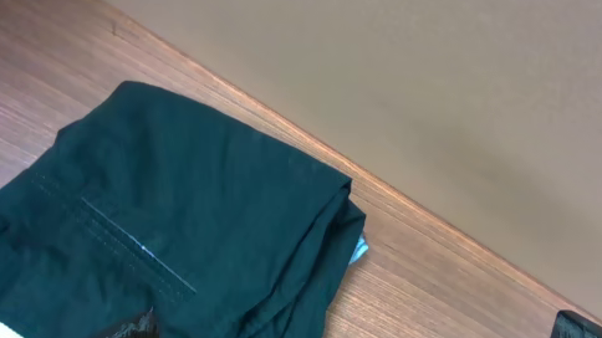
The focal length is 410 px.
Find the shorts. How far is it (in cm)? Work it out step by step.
Location: (173, 237)
Edges: (13, 178), (323, 328)
Size in pixels = sqrt((323 - 13)^2 + (328 - 178)^2) = 344 px
Actual size: about 28.5 cm
Depth = focal length * actual size / size in pixels = 410 * 28.5 / 344 = 34.0 cm
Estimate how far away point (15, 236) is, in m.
0.30
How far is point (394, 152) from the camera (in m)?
0.46
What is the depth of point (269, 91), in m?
0.47
